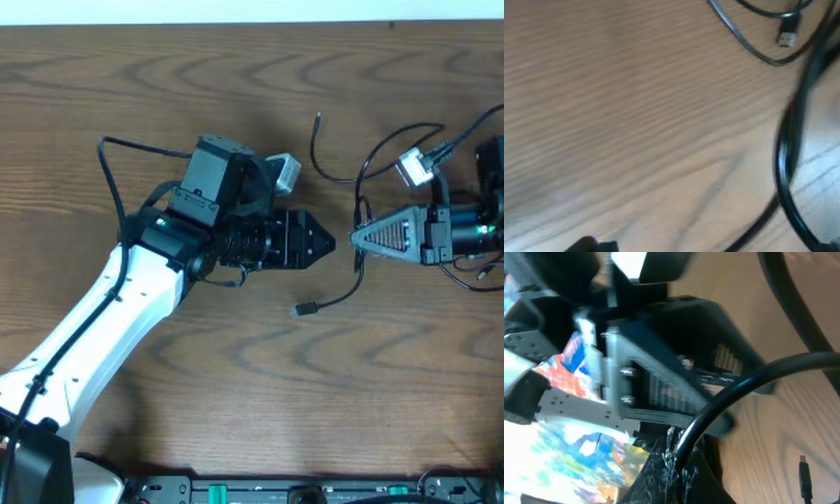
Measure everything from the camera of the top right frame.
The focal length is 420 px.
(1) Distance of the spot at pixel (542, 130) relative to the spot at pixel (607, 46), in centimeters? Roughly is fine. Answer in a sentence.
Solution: Taking depth into account, the spot at pixel (607, 46) and the spot at pixel (542, 130) are 6 centimeters apart.
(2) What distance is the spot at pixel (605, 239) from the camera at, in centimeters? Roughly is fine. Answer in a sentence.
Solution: In camera coordinates, the spot at pixel (605, 239) has a depth of 26 centimeters.
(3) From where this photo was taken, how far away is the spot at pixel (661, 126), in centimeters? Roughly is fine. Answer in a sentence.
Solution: Along the camera's viewing axis, the spot at pixel (661, 126) is 28 centimeters out.
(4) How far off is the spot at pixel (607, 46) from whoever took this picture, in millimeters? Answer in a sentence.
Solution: The camera sees the spot at pixel (607, 46) at a depth of 254 millimeters.
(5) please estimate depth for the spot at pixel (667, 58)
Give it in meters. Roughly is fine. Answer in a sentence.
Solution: From the viewpoint of this photo, the spot at pixel (667, 58) is 0.28 meters away.
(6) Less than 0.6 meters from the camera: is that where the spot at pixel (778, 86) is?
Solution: yes
